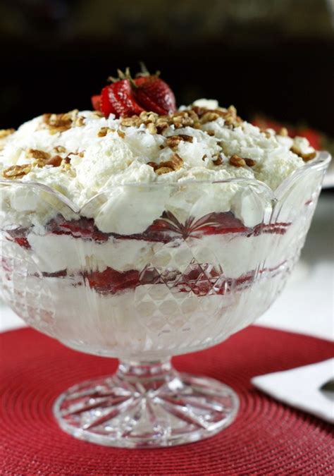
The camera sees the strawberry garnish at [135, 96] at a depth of 65.0 centimeters.
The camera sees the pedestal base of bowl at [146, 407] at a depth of 66.1 centimeters.
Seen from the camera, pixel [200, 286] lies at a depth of 58.4 centimeters.
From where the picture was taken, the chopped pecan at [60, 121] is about 64.4 centimeters away.
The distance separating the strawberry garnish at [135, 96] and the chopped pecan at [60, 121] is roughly 4.7 centimeters.
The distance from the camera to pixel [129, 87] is 64.5 centimeters.
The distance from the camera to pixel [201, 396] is 68.4 centimeters.
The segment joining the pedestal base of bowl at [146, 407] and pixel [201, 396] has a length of 4.1 centimeters.
